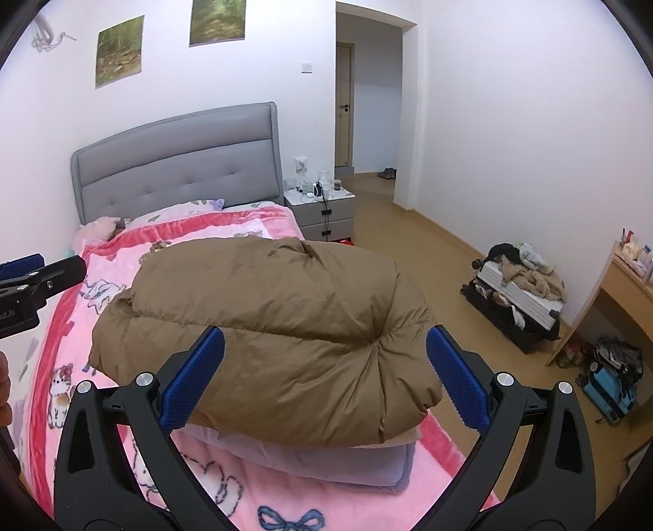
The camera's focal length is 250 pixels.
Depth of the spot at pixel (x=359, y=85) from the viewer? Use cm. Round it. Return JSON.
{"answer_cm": 287}
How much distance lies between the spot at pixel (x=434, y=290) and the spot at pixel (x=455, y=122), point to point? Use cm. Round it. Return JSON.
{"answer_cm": 148}
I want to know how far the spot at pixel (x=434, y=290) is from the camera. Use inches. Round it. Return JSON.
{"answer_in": 61}
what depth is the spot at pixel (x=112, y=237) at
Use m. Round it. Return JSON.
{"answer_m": 1.17}
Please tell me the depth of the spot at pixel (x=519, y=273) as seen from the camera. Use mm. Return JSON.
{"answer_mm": 1094}
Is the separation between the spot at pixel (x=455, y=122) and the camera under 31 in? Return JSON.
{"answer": false}
